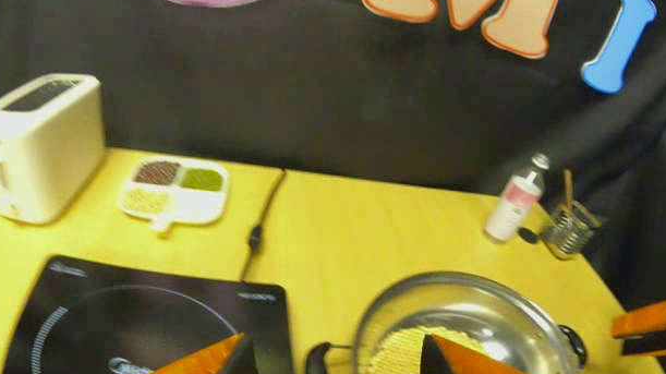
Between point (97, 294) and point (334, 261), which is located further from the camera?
point (334, 261)

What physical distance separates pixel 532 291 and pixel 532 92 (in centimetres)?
38.7

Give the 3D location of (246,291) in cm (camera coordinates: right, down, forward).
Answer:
(-8.4, 11.5, 31.7)

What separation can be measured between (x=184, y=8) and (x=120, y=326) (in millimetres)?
478

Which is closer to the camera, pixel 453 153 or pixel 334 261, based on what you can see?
pixel 334 261

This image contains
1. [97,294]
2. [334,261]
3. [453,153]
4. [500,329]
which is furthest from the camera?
[453,153]

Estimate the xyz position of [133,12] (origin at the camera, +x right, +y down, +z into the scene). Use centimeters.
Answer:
(-31.3, -30.8, 41.4)

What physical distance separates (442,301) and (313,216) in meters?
0.239

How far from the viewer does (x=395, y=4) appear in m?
0.439

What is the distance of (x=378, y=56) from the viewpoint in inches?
19.71

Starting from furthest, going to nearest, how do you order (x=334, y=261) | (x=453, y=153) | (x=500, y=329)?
(x=453, y=153) > (x=334, y=261) > (x=500, y=329)

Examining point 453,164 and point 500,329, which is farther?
point 453,164

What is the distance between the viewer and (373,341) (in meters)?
0.293

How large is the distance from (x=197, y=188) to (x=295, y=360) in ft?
1.055

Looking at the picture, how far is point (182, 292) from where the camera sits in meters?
0.287

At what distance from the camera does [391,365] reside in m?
0.283

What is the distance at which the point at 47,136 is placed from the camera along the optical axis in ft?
1.041

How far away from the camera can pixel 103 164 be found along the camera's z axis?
1.660 feet

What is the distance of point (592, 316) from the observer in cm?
40.6

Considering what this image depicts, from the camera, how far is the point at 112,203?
17.06 inches

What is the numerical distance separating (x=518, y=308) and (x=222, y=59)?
1.815 ft

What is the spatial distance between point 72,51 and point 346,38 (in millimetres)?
467

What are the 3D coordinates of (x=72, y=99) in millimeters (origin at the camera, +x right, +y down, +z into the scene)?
(-358, -136, 367)
